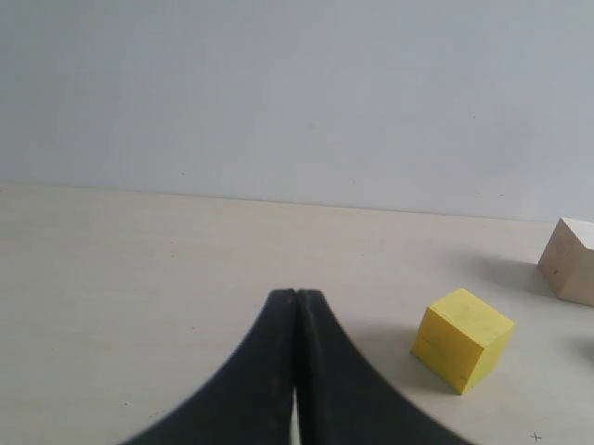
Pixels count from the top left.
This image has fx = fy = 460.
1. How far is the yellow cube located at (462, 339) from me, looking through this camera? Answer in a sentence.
In this image, the depth of the yellow cube located at (462, 339) is roughly 40.6 cm.
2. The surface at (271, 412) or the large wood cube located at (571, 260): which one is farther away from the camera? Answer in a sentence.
Seen from the camera, of the surface at (271, 412) and the large wood cube located at (571, 260) the further one is the large wood cube located at (571, 260).
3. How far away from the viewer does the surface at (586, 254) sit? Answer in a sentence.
The camera depth at the surface at (586, 254) is 54.4 cm.
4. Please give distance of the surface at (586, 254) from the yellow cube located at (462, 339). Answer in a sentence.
The yellow cube located at (462, 339) lies at a distance from the surface at (586, 254) of about 24.7 cm.
